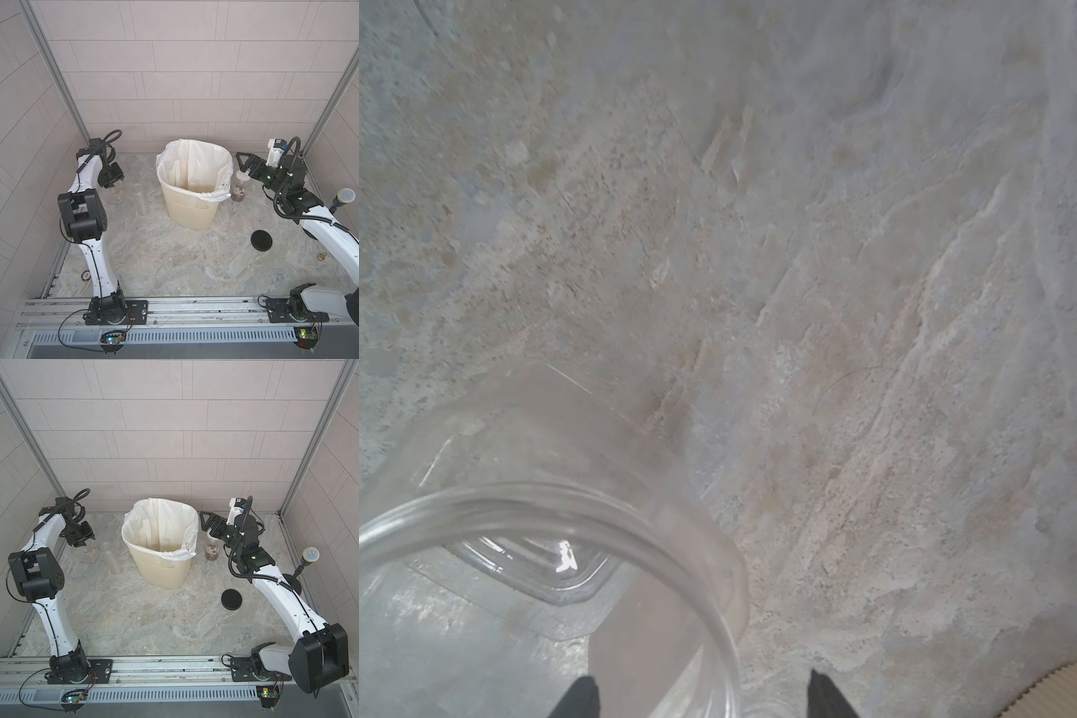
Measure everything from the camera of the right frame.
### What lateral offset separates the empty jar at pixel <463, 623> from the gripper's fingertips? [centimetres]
I'd say 9.3 cm left.

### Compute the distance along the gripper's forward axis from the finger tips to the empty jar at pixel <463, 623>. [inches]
Roughly 2.6 in.

